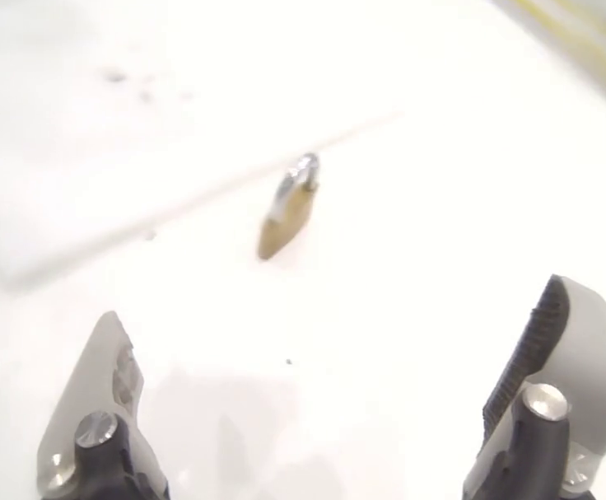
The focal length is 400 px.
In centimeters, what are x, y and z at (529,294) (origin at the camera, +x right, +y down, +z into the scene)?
(15.8, 3.0, 26.3)

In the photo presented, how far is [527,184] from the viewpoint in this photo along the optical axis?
1.025 feet

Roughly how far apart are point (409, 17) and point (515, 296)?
28.9cm

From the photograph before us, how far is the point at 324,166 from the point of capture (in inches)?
11.42

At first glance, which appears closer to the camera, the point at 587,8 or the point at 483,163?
the point at 483,163

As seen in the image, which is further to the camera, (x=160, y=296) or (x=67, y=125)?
(x=67, y=125)

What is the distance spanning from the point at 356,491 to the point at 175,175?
21.6 cm

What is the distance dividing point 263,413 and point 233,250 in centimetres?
9.8

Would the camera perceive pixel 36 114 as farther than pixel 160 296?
Yes

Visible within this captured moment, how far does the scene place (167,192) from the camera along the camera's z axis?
10.13 inches

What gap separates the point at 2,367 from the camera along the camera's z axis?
0.192 meters

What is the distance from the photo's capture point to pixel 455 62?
0.372m

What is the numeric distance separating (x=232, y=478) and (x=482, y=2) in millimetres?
505

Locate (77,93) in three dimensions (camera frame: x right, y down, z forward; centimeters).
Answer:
(-15.1, -10.4, 28.3)

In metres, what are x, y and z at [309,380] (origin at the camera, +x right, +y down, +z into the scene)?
(0.004, 0.073, 0.219)

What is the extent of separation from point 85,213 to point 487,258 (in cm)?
25.9

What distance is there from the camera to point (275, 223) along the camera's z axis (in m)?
0.235

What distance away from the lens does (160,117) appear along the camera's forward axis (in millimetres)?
286

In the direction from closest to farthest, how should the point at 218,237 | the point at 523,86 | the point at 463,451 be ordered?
1. the point at 463,451
2. the point at 218,237
3. the point at 523,86

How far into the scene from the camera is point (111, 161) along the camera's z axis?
26.1 centimetres

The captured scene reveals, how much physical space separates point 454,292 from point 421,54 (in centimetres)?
23.4

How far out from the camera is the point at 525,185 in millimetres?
311

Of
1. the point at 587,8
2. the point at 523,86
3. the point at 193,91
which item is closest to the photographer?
the point at 193,91
